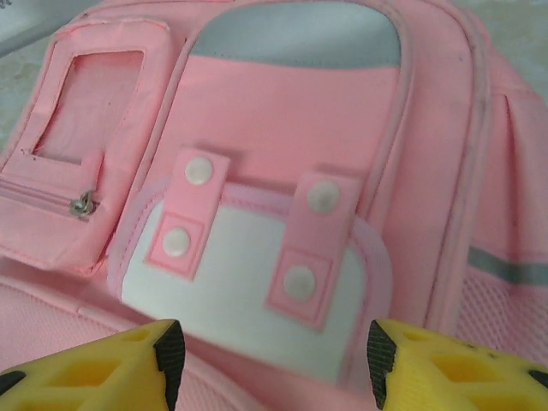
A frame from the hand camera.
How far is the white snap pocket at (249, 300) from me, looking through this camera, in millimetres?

Close to 134 millimetres.

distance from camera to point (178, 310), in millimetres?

That's 143 millimetres.

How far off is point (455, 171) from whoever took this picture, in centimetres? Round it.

Around 14 centimetres.

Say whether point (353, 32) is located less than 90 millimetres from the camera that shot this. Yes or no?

no

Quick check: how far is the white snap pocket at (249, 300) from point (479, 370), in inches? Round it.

I get 3 inches.

